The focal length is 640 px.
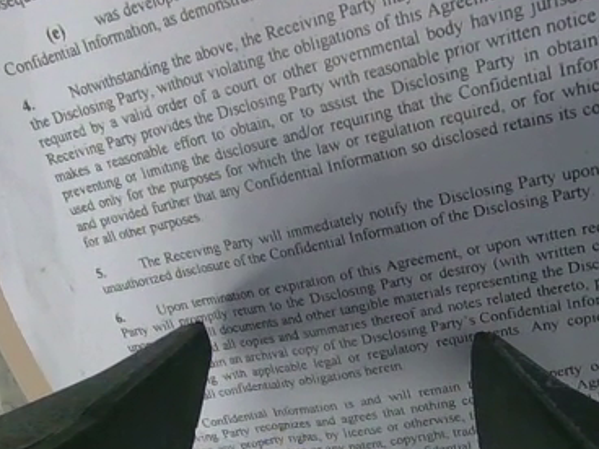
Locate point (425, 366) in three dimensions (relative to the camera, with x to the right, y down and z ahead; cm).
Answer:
(3.1, 3.5, 15.2)

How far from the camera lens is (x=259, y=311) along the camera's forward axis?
0.16 meters

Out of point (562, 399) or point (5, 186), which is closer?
point (562, 399)

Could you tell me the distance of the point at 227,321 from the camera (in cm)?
16.2

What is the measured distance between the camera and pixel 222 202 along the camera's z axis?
0.15m

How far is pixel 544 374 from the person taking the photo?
0.11m

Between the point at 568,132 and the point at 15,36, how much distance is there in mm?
123

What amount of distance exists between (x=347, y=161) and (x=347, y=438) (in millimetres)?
73

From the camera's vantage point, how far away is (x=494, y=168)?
133 millimetres

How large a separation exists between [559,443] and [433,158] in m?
0.07

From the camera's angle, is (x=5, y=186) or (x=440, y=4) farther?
(x=5, y=186)

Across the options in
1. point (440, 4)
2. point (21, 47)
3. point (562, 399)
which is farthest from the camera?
point (21, 47)

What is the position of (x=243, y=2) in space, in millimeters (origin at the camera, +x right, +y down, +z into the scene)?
(-11, -46, 137)

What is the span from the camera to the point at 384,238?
0.474ft

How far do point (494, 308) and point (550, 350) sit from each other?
17 millimetres

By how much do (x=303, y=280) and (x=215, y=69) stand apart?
0.05 m

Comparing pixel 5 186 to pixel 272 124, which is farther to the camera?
pixel 5 186

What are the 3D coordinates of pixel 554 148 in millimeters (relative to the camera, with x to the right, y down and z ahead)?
(53, -16, 129)

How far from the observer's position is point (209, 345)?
156 mm

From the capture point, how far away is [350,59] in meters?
0.14

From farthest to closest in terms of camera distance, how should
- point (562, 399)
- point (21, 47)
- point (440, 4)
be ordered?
point (21, 47), point (440, 4), point (562, 399)

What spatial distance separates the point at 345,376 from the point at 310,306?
0.068ft

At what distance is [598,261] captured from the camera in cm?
13.3
